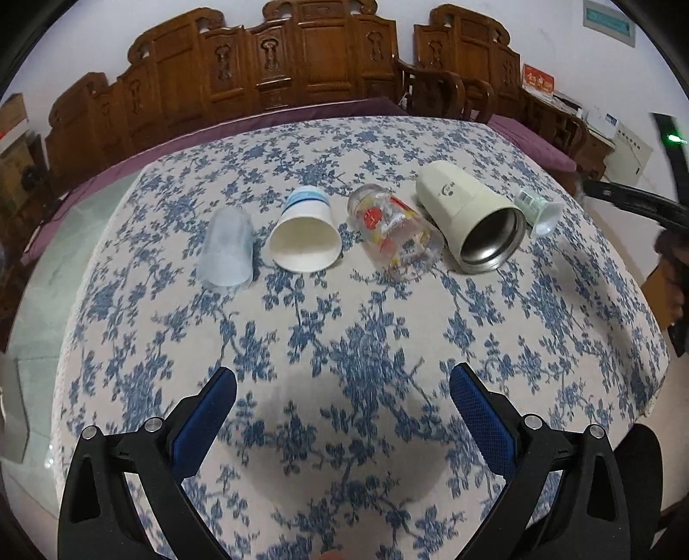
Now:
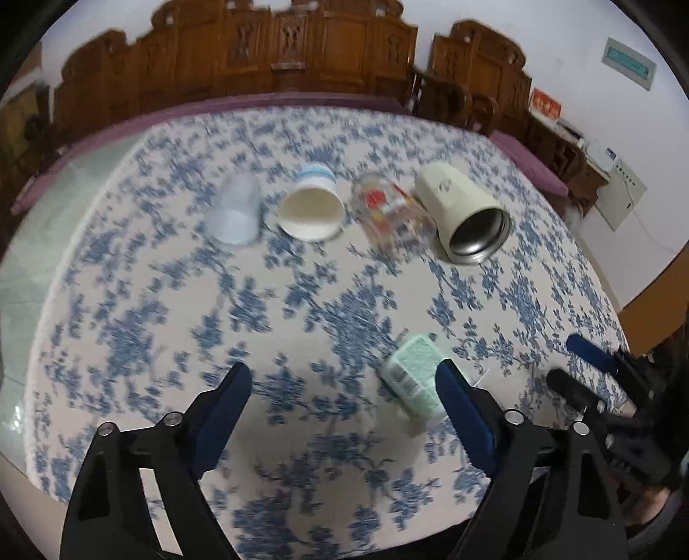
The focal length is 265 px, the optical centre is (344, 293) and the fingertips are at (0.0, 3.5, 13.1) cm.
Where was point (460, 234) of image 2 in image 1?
[471, 241]
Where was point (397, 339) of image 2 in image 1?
[412, 372]
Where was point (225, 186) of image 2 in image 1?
[213, 226]
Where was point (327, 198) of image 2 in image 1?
[318, 225]
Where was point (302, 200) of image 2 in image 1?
[293, 230]
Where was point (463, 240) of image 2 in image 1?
[475, 246]
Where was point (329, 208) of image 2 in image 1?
[323, 234]
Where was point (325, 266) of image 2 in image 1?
[328, 300]
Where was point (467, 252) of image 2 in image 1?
[482, 258]
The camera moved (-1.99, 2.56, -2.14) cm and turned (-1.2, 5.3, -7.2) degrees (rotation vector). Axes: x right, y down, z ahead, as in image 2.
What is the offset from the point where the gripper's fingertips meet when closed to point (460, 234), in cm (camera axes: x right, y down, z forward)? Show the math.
Same point in image 1: (471, 241)
Lens distortion: too large to triangulate
Depth by eye ≈ 31.0 cm
Right of the camera ≈ 14.8 cm
Down from the camera ≈ -7.5 cm
From the fingertips = (right, down, depth) - fingertips = (14.8, -7.5, 31.0) - (0.0, 3.5, 13.1) = (14.8, -11.0, 17.9) cm
Between the fingers? no
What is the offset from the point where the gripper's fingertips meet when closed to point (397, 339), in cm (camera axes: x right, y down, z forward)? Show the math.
Same point in image 1: (412, 372)
Lens distortion: too large to triangulate
Depth by eye ≈ 24.3 cm
Right of the camera ≈ 5.0 cm
Down from the camera ≈ 4.4 cm
From the fingertips = (right, down, depth) - fingertips = (5.0, 4.4, 24.3) - (0.0, 3.5, 13.1) = (5.0, 0.9, 11.2) cm
Between the fingers? no
